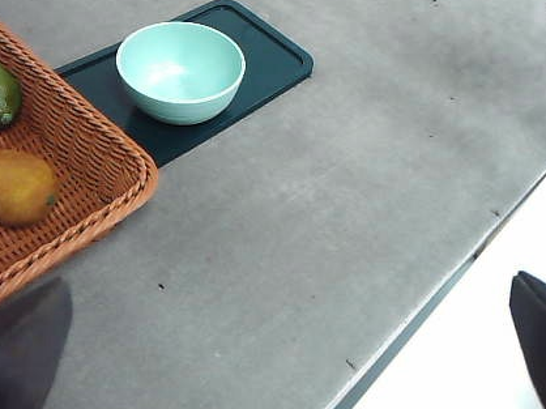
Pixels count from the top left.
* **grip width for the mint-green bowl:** 0.120 m
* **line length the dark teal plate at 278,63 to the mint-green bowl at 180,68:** 0.112 m
